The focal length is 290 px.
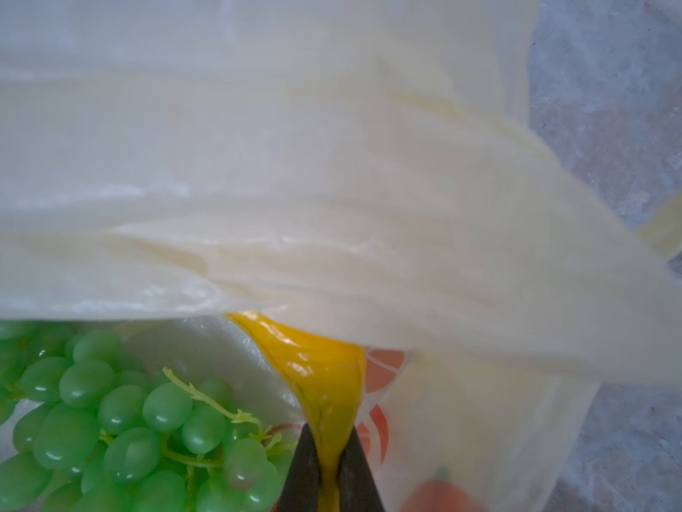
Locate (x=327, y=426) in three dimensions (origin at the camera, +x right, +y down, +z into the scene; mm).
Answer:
(-4, 44, 78)

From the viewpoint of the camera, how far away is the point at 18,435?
117 millimetres

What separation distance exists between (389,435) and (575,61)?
27.5cm

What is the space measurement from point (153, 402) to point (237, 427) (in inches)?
1.56

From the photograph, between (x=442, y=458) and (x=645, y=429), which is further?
(x=645, y=429)

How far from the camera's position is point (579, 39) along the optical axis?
223 millimetres

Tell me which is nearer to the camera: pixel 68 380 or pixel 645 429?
pixel 68 380

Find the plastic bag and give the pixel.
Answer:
[333,178]

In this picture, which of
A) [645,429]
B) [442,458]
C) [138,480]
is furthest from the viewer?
[645,429]

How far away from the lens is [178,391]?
0.13m

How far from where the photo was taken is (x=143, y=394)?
0.12 m

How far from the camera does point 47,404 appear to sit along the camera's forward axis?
0.12 meters

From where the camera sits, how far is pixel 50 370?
0.13m

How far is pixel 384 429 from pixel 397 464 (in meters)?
0.02

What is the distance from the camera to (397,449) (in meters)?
0.17

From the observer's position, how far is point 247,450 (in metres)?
0.12

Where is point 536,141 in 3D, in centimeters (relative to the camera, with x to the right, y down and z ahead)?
(13.5, -7.3, 20.7)

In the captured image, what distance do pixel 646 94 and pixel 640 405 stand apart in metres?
0.21
